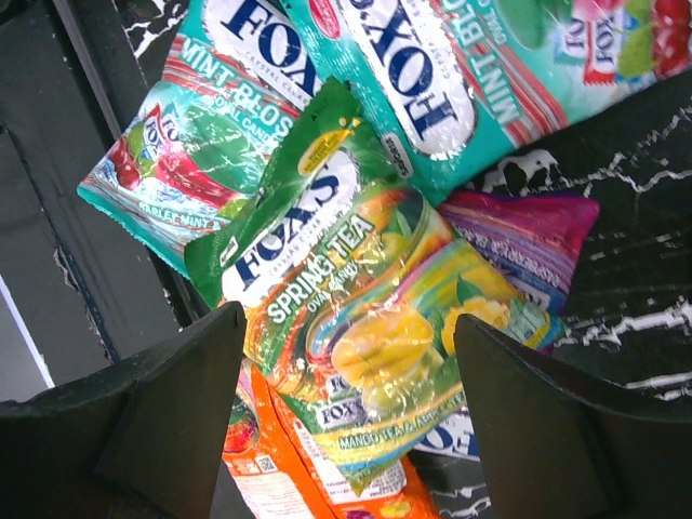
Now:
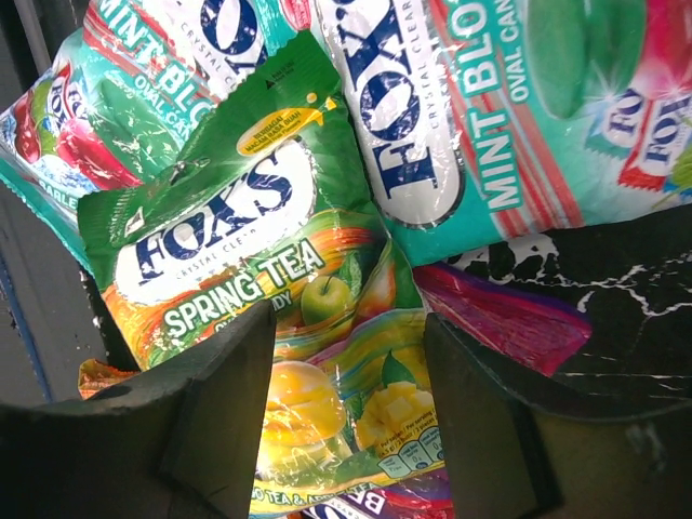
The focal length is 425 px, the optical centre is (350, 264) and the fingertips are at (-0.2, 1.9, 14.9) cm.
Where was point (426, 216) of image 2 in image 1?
[454, 144]
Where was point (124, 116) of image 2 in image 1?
[209, 129]
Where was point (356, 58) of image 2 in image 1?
[380, 44]
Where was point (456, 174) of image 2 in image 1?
[470, 105]
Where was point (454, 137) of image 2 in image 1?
[463, 79]
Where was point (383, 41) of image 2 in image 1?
[397, 27]
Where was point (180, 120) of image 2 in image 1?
[253, 123]
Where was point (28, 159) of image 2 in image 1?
[129, 187]
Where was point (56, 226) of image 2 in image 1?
[153, 244]
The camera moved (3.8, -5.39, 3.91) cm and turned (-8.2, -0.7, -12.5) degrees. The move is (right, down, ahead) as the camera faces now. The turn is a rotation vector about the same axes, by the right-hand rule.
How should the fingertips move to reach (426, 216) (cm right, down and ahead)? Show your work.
Match in image 1: (454, 144)
Lens distortion: small
Corrected for the turn = (454, 144) rotated by (8.2, 0.7, 12.5) degrees = (496, 103)
Disparity in y = 103 - 216 = -113 px
Pixels from centre = 103 - 264 = -161 px
Depth = (focal length × move down - pixels from centre × move ahead) / disparity = (425 × (-5.39) - (-161) × 3.91) / (-113) = (-2290.75 - (-629.51)) / (-113) = -1661.24 / (-113) = 14.7 cm
Right of the camera = (x - centre x) × depth / focal length = (426 - 350) × 14.7 / 425 = 2.6 cm
Down from the camera = (y - centre y) × depth / focal length = (216 - 264) × 14.7 / 425 = -1.7 cm
From the fingertips = (right, down, depth) - fingertips = (2.6, -1.7, 14.7) - (-0.2, 1.9, 14.9) = (2.8, -3.6, -0.2) cm
Between the fingers? no
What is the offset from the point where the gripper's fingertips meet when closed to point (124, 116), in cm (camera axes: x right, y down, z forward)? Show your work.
Match in image 1: (209, 129)
Lens distortion: small
Corrected for the turn = (209, 129) rotated by (8.2, 0.7, 12.5) degrees = (247, 30)
Disparity in x = 247 - 124 = 123 px
Pixels from centre = 247 - 350 = -103 px
Depth = (focal length × move right - pixels from centre × move ahead) / disparity = (425 × 3.8 - (-103) × 3.91) / 123 = (1615 - (-402.73)) / 123 = 2017.73 / 123 = 16.4 cm
Right of the camera = (x - centre x) × depth / focal length = (124 - 350) × 16.4 / 425 = -8.7 cm
Down from the camera = (y - centre y) × depth / focal length = (116 - 264) × 16.4 / 425 = -5.7 cm
From the fingertips = (right, down, depth) - fingertips = (-8.7, -5.7, 16.4) - (-0.2, 1.9, 14.9) = (-8.5, -7.6, 1.5) cm
Between the fingers? no
